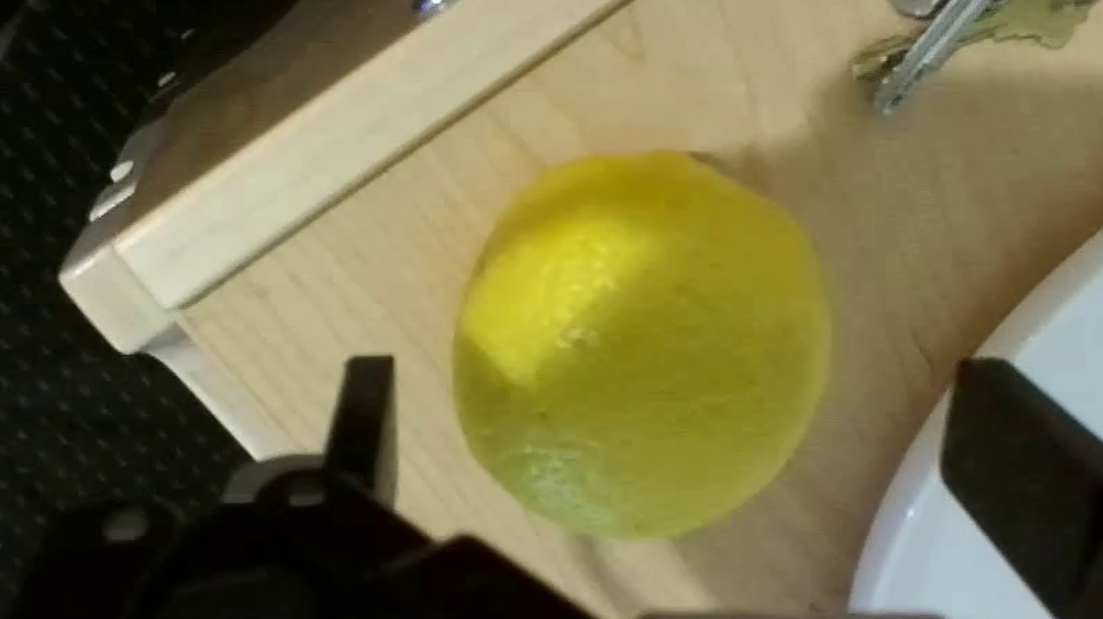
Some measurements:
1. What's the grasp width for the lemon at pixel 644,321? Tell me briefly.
The physical width of the lemon at pixel 644,321 comes out to 0.064 metres.
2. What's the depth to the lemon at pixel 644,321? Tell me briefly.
The depth of the lemon at pixel 644,321 is 0.165 metres.
